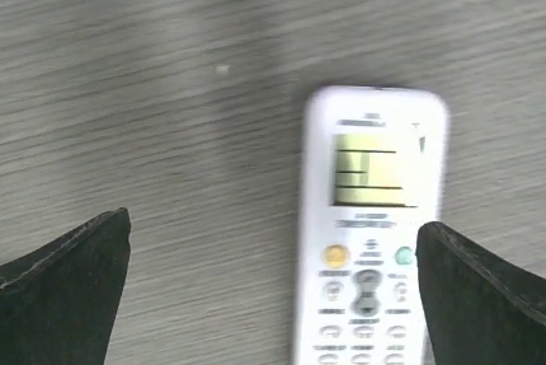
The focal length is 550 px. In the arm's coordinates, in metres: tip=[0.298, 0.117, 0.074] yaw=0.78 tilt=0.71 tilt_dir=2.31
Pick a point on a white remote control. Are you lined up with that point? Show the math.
White remote control: pixel (377, 129)
Spot straight below the gripper: (267, 185)
Offset right in the image ~ 0.038 m
Offset up in the image ~ 0.023 m
Image right, in the arm's axes = (cos(yaw), sin(yaw)) = (cos(0.78), sin(0.78)) = (0.711, 0.703)
Image up, in the arm's axes = (-sin(yaw), cos(yaw)) = (-0.703, 0.711)
Move = offset right * image right + offset up * image up = 0.038 * (0.711, 0.703) + 0.023 * (-0.703, 0.711) = (0.011, 0.043) m
New position = tip + move = (0.298, 0.117) + (0.011, 0.043) = (0.309, 0.160) m
Length of the move = sqrt(0.011**2 + 0.043**2) = 0.044 m
Lined up (within 0.02 m)? 0.044 >= 0.02, so no
